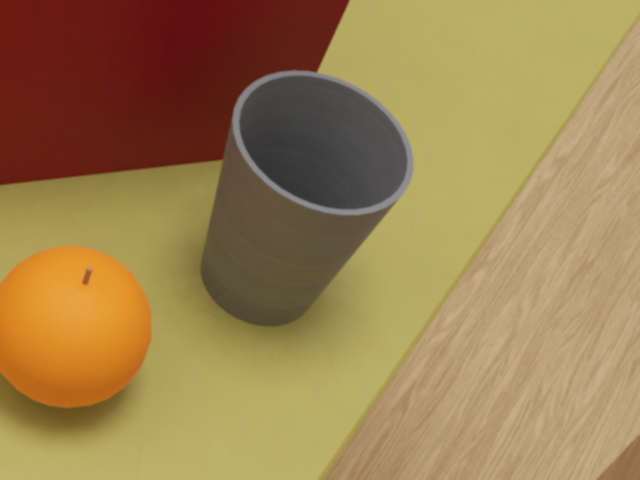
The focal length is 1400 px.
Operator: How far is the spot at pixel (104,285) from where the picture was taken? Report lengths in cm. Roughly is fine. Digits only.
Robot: 58
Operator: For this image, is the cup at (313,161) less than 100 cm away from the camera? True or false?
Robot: True
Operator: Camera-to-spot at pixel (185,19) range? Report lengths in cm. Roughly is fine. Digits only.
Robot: 64
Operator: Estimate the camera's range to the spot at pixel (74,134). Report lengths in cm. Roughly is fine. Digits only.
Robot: 67
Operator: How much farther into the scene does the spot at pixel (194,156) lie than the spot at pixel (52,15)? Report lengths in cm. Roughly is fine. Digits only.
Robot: 13
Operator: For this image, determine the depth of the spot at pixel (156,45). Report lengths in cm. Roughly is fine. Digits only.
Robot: 64
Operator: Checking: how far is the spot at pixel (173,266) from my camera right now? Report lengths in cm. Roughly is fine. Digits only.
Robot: 68
